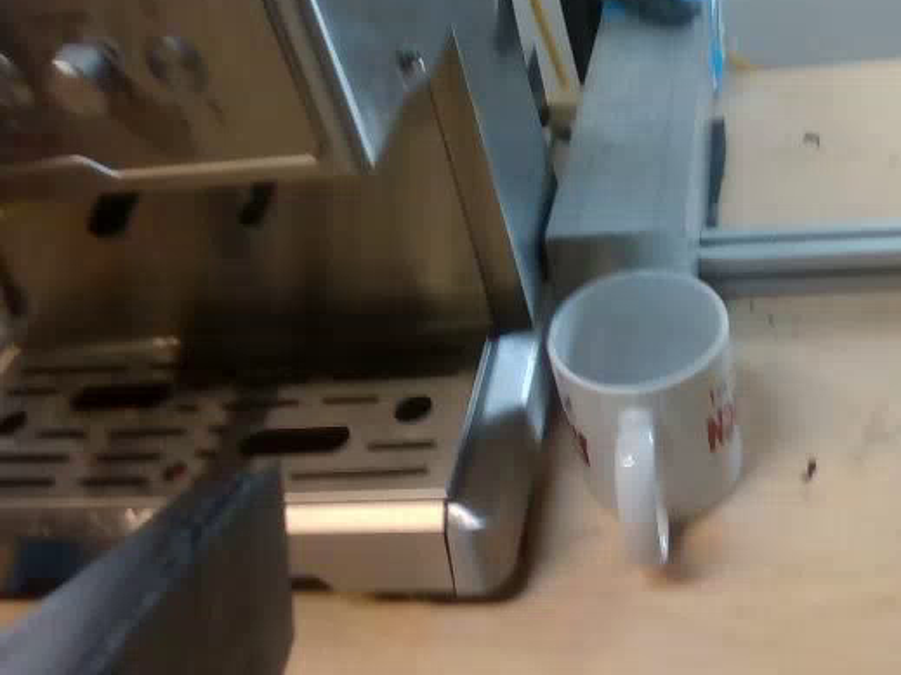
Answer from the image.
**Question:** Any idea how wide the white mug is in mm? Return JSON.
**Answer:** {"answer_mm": 73}

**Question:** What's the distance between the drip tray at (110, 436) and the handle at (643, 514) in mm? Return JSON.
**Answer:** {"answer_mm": 280}

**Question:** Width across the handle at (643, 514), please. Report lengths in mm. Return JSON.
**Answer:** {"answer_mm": 18}

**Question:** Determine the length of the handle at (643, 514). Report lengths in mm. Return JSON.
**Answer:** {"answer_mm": 65}

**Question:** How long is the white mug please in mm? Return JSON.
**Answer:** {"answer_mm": 118}

